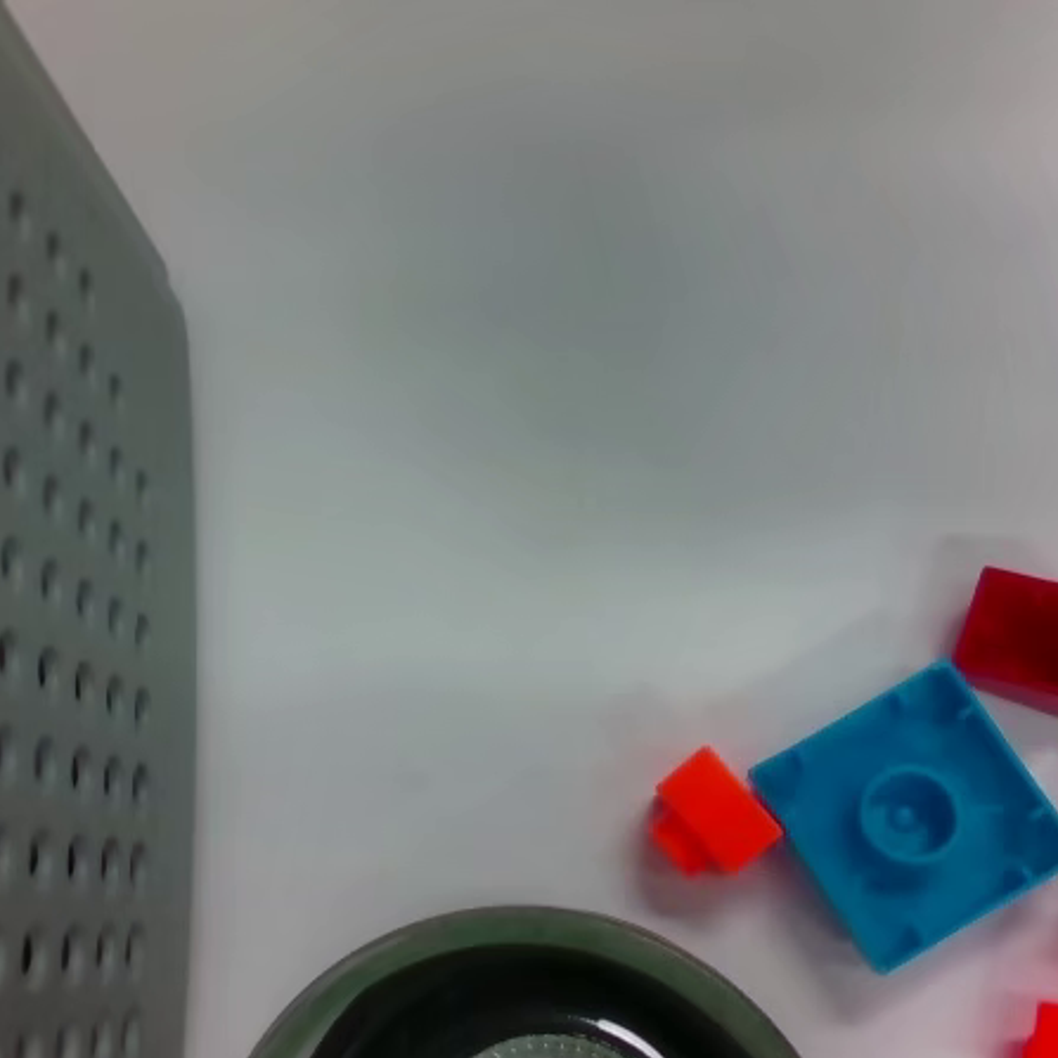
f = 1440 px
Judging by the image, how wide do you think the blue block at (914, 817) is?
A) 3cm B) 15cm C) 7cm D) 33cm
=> A) 3cm
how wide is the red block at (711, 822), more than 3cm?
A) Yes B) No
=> B) No
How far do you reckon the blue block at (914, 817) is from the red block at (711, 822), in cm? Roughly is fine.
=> 3cm
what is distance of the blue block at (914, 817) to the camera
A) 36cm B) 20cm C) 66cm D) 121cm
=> B) 20cm
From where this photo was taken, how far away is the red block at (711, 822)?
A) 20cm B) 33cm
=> A) 20cm
